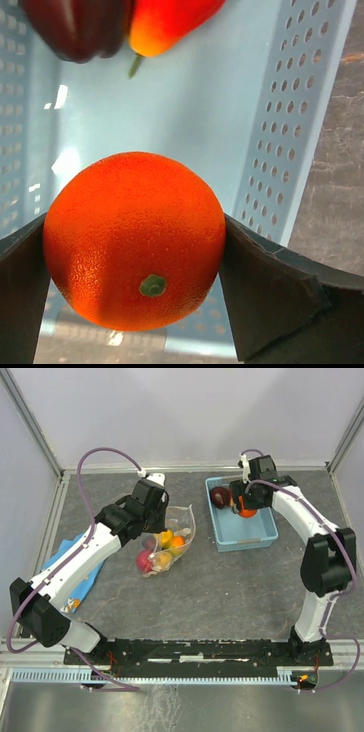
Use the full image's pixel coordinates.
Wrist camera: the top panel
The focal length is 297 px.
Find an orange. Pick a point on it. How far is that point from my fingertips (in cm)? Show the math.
Where the fingertips would meet: at (135, 216), depth ≈ 14.9 cm
Orange: at (132, 220), depth ≈ 10.1 cm
Forward = object depth - fingertip depth = 10.1 - 14.9 = -4.8 cm
Right of the fingertips ≈ 0.0 cm
Down from the fingertips ≈ -0.4 cm
Straight-line distance = √(forward² + right² + down²) = √((-4.8)² + 0.0² + (-0.4)²) = 4.8 cm
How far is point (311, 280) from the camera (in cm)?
6.6
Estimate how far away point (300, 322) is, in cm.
6.9
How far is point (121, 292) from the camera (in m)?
0.103
